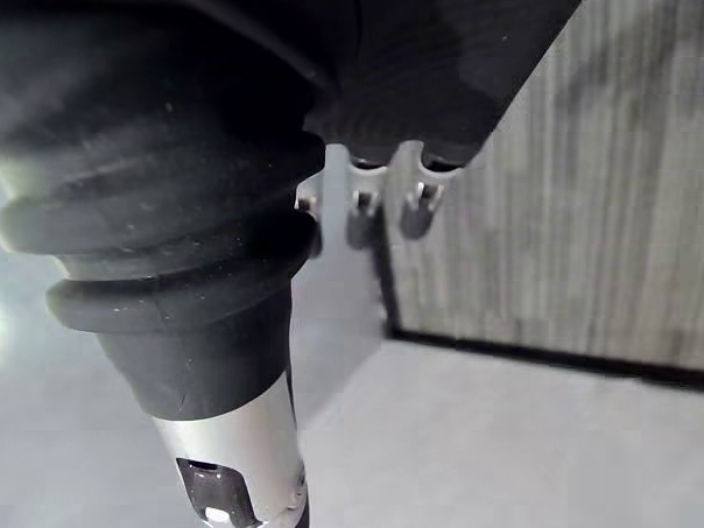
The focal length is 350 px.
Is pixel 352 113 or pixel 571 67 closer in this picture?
pixel 352 113

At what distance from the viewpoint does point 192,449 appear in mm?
78

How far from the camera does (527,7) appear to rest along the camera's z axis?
0.226 feet

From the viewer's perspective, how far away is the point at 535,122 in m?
0.503

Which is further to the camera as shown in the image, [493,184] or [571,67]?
[493,184]

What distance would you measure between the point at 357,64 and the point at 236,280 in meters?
0.050

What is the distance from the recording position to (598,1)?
0.413 m

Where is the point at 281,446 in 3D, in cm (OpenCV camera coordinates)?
(-2.1, 5.5, 10.2)

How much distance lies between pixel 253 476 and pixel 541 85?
0.553 metres

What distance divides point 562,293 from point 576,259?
67 millimetres

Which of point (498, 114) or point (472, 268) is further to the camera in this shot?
point (472, 268)

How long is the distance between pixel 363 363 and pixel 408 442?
205 mm

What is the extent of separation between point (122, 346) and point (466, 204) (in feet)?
2.057

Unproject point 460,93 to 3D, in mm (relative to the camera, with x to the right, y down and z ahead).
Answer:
(25, -39, 84)

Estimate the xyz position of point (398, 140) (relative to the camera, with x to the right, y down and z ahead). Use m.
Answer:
(0.013, -0.036, 0.104)

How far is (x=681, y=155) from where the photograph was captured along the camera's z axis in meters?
0.444

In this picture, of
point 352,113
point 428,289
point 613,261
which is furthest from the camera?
point 428,289

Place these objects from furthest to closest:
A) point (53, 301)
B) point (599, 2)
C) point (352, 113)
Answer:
point (599, 2) > point (352, 113) > point (53, 301)

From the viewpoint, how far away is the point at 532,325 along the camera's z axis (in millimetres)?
671

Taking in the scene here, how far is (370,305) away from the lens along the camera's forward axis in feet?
2.523

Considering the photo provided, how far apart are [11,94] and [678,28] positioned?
56.9cm

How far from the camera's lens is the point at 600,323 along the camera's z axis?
0.606 meters

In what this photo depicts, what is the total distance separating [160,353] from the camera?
6.1cm
